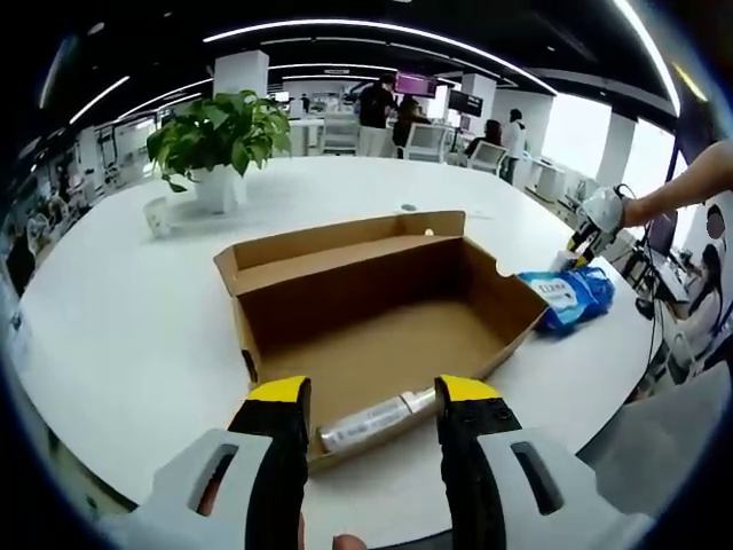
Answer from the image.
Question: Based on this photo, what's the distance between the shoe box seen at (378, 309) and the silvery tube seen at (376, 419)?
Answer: 0.152 meters.

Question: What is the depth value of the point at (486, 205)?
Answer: 0.693 meters.

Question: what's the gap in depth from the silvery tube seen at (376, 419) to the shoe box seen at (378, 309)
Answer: 0.132 meters.

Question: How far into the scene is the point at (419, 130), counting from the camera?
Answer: 2.295 meters.

